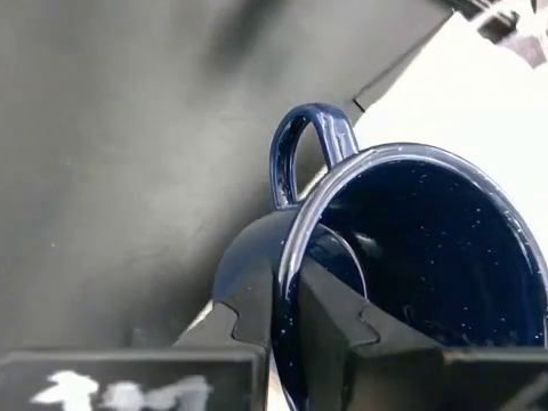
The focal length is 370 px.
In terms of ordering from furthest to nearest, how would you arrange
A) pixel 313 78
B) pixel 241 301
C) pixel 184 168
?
1. pixel 313 78
2. pixel 184 168
3. pixel 241 301

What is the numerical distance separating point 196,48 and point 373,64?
0.799 ft

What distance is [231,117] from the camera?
1.333 ft

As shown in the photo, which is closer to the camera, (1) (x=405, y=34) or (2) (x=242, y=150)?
(2) (x=242, y=150)

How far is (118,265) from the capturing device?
12.73 inches

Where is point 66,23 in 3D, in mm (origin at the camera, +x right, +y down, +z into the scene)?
(-211, -186, 356)

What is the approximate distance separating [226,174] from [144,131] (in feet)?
0.31

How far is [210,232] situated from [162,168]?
3.16 inches

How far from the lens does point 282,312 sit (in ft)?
0.29

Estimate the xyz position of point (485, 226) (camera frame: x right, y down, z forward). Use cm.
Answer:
(7.7, 0.8, 14.0)

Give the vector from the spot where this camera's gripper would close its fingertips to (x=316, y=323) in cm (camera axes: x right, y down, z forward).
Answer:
(0.7, 0.5, -3.5)

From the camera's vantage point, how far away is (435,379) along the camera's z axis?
38 millimetres

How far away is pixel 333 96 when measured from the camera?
18.49 inches

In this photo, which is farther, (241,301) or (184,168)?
(184,168)

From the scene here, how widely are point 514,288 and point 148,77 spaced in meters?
0.36

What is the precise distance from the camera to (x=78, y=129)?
337mm

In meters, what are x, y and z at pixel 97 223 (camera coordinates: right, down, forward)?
(-0.162, 0.016, 0.324)

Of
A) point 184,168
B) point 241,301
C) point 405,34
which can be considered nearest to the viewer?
point 241,301

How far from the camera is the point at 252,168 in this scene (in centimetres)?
40.3

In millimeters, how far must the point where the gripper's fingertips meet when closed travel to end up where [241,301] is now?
37

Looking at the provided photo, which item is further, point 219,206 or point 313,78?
point 313,78

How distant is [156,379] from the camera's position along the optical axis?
0.03m

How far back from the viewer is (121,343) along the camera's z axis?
309 millimetres

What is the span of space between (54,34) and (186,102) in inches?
5.69

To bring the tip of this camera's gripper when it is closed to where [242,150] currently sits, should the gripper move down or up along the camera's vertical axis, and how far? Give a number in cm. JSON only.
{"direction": "up", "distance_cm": 8.0}

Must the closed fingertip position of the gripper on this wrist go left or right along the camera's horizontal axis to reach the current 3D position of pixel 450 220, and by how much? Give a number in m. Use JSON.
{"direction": "right", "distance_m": 0.068}

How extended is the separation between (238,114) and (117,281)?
218mm
